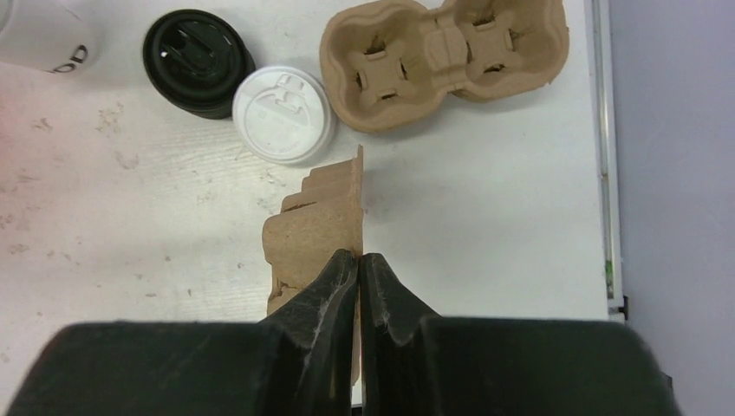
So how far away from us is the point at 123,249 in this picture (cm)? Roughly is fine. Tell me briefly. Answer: Around 40 cm.
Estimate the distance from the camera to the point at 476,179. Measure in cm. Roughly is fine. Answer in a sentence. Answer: I'd estimate 41 cm.
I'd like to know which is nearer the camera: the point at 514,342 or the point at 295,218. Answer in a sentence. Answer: It looks like the point at 514,342 is nearer.
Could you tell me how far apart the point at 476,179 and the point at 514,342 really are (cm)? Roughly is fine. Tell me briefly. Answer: 39 cm or so.
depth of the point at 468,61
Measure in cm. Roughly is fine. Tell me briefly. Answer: About 35 cm.
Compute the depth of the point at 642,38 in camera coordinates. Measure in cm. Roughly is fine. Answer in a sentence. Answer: I'd estimate 40 cm.
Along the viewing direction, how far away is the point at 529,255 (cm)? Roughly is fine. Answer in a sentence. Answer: It's roughly 42 cm from the lens.
